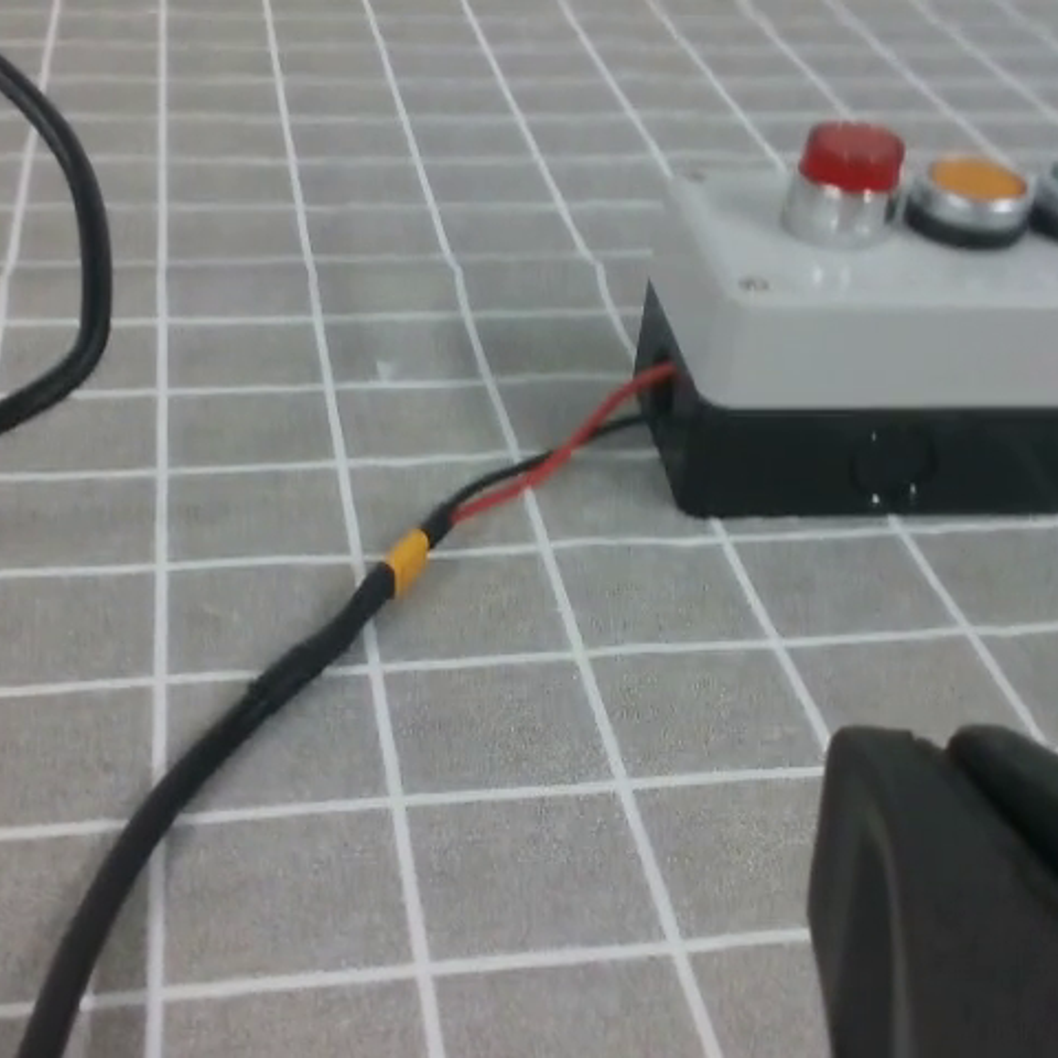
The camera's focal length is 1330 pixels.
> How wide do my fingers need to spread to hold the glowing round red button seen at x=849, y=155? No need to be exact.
2cm
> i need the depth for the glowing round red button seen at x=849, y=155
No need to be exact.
32cm
